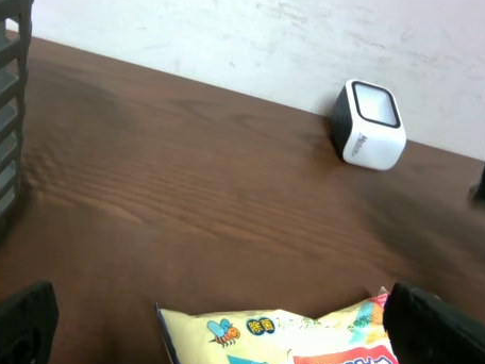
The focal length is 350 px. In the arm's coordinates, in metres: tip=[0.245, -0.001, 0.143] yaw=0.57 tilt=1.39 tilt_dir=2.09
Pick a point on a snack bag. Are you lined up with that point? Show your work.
Snack bag: at (330, 340)
Spot straight below the gripper: below the image
Offset right in the image ~ 0.107 m
Offset up in the image ~ 0.060 m
Image right, in the arm's axes = (cos(yaw), sin(yaw)) = (cos(0.57), sin(0.57)) = (0.842, 0.540)
Image up, in the arm's axes = (-sin(yaw), cos(yaw)) = (-0.540, 0.842)
Move = offset right * image right + offset up * image up = 0.107 * (0.842, 0.540) + 0.060 * (-0.540, 0.842) = (0.058, 0.108) m
New position = tip + move = (0.245, -0.001) + (0.058, 0.108) = (0.303, 0.107) m
Length of the move = sqrt(0.058**2 + 0.108**2) = 0.123 m
Lined up (within 0.02 m)? 0.123 >= 0.02, so no
